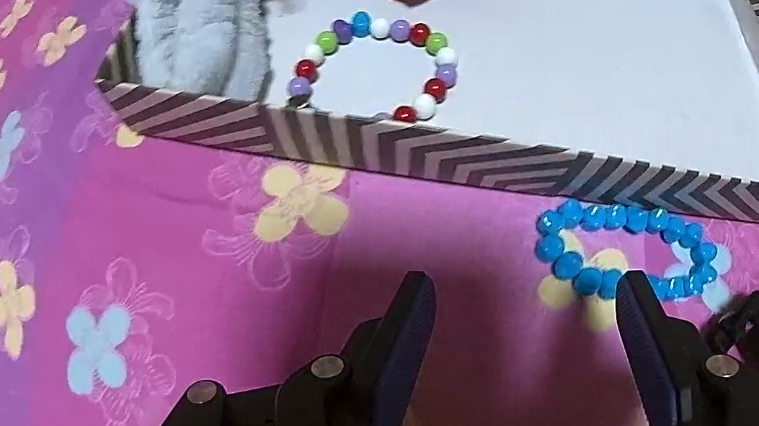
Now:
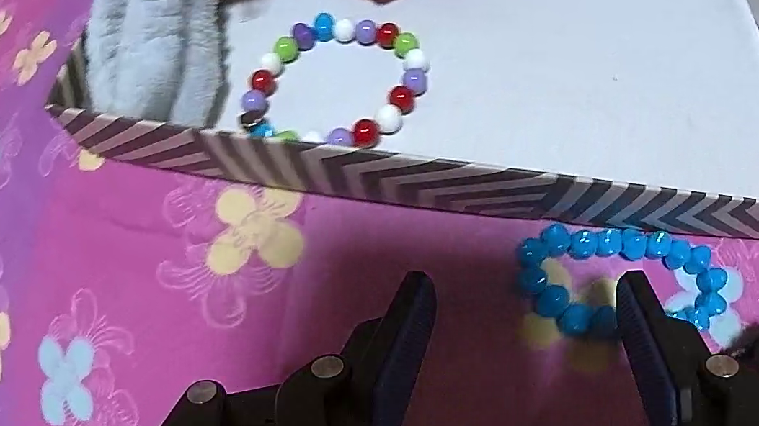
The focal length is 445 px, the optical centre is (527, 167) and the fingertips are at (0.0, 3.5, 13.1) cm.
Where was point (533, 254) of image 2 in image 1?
[551, 224]
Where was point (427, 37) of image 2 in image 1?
[455, 37]
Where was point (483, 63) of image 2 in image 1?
[504, 62]
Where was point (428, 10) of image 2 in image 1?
[452, 14]
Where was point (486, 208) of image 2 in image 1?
[513, 183]
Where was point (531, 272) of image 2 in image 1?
[550, 239]
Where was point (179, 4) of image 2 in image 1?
out of view
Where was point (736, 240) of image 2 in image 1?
[725, 221]
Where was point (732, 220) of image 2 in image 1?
[721, 199]
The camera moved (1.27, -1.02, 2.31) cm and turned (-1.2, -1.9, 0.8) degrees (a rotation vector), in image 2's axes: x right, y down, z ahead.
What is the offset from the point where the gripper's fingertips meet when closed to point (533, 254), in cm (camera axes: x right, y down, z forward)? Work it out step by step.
In image 1: (551, 224)
Lens distortion: small
Without the rotation = (551, 224) rotated by (1.2, 1.9, -0.8) degrees = (566, 214)
Shift in y = 214 - 254 = -40 px
Pixels from centre = 214 - 167 = 47 px
Depth = (focal length * move down - pixels from centre * move ahead) / shift = (445 * (-1.02) - 47 * 2.31) / (-40) = (-453.9 - 108.57) / (-40) = -562.47 / (-40) = 14.1 cm
Right of the camera = (x - centre x) * depth / focal length = (533 - 527) * 14.1 / 445 = 0.2 cm
Down from the camera = (y - centre y) * depth / focal length = (254 - 167) * 14.1 / 445 = 2.8 cm
Offset = (right, down, depth) - fingertips = (0.2, 2.8, 14.1) - (0.0, 3.5, 13.1) = (0.2, -0.7, 1.0) cm
Would the fingertips close on that exact spot? maybe
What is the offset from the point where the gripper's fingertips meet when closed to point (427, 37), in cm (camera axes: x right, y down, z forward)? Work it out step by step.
In image 1: (455, 37)
Lens distortion: small
Without the rotation = (455, 37) rotated by (1.2, 1.9, -0.8) degrees = (468, 28)
Shift in x = 468 - 427 = 41 px
Pixels from centre = 468 - 527 = -59 px
Depth = (focal length * move right - pixels from centre * move ahead) / shift = (445 * 1.27 - (-59) * 2.31) / 41 = (565.15 - (-136.29)) / 41 = 701.44 / 41 = 17.1 cm
Right of the camera ≈ -4.1 cm
Down from the camera ≈ -5.3 cm
Offset = (right, down, depth) - fingertips = (-4.1, -5.3, 17.1) - (0.0, 3.5, 13.1) = (-4.1, -8.8, 4.0) cm
Would the fingertips close on that exact spot? no
